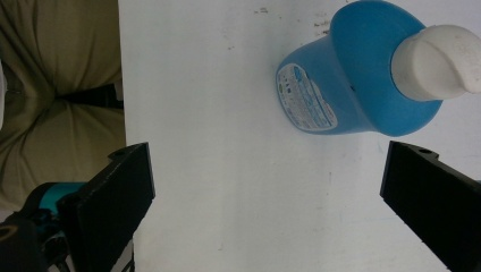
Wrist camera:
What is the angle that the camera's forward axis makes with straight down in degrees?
6°
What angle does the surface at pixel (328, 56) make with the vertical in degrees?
5°
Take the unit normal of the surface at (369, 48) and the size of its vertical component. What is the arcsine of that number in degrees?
57°
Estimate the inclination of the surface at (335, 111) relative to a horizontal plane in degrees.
89°
